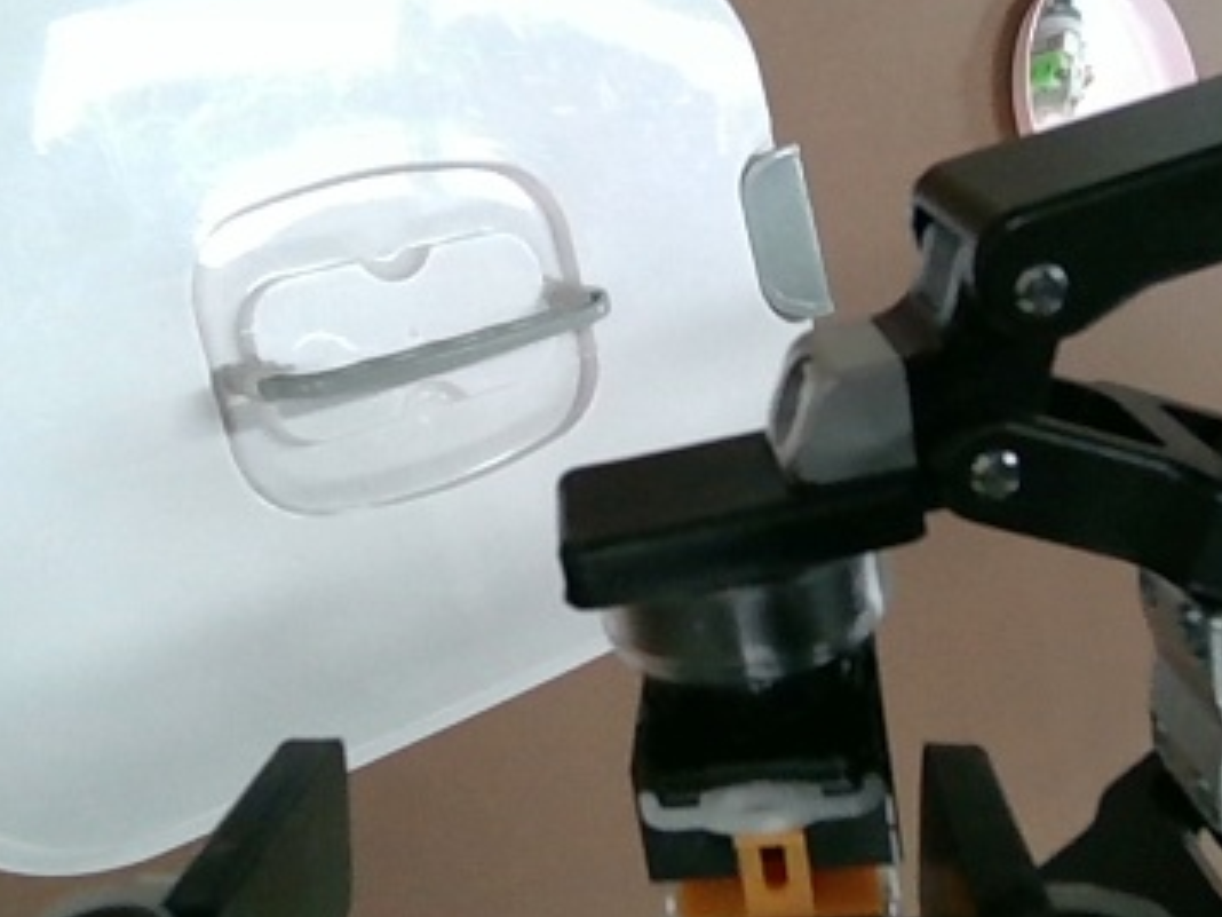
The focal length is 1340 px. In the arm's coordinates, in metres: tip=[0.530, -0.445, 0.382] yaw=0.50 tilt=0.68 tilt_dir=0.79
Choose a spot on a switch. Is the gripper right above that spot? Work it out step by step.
Switch: pixel (774, 860)
Where the gripper would land: (630, 844)
Gap right in the picture ≈ 0.009 m
Gap up in the picture ≈ 0.000 m
Picture right, in the arm's axes = (cos(yaw), sin(yaw)) = (cos(0.50), sin(0.50)) = (0.878, 0.479)
Picture up, in the arm's axes = (-sin(yaw), cos(yaw)) = (-0.479, 0.878)
Move = gap right · picture right + gap up · picture up = 0.009 · (0.878, 0.479) + 0.000 · (-0.479, 0.878) = (0.008, 0.004) m
Target = tip + move = (0.530, -0.445) + (0.008, 0.004) = (0.538, -0.441) m
Distance to move = √(0.008² + 0.004²) = 0.009 m
Lined up (within 0.02 m)? 0.009 < 0.02, so yes
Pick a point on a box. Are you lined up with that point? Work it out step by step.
Box: pixel (121, 259)
Where the gripper would land: (630, 844)
Gap right in the picture ≈ -0.006 m
Gap up in the picture ≈ 0.104 m
Picture right, in the arm's axes = (cos(yaw), sin(yaw)) = (cos(0.50), sin(0.50)) = (0.878, 0.479)
Picture up, in the arm's axes = (-sin(yaw), cos(yaw)) = (-0.479, 0.878)
Move = gap right · picture right + gap up · picture up = -0.006 · (0.878, 0.479) + 0.104 · (-0.479, 0.878) = (-0.055, 0.088) m
Target = tip + move = (0.530, -0.445) + (-0.055, 0.088) = (0.475, -0.357) m
Distance to move = √((-0.055)² + 0.088²) = 0.104 m
Lined up (within 0.02 m)? 0.104 ≥ 0.02, so no
